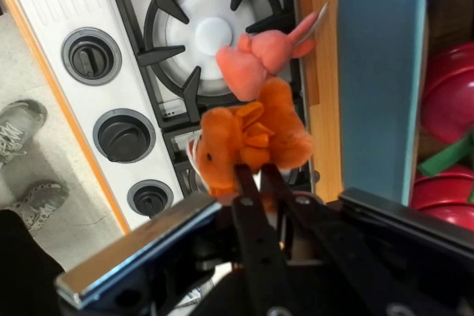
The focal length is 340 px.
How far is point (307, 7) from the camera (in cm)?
28.6
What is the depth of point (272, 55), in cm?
24.6
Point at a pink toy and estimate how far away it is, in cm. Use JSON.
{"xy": [267, 55], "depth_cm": 24.6}
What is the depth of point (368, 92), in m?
0.228
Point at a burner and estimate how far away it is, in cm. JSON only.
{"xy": [212, 35], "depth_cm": 26.9}
